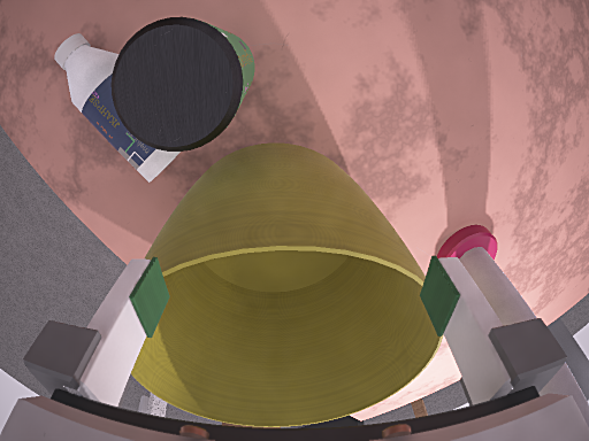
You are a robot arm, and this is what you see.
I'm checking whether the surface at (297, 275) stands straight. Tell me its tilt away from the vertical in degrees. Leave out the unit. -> 90
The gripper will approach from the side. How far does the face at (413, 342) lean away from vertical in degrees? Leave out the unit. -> 1
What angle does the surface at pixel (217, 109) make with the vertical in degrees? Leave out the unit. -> 90
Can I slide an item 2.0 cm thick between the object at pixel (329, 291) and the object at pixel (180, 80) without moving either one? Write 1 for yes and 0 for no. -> 1
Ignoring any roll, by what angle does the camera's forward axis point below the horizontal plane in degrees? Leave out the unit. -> 57
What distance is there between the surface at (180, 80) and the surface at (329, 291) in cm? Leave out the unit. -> 27.4
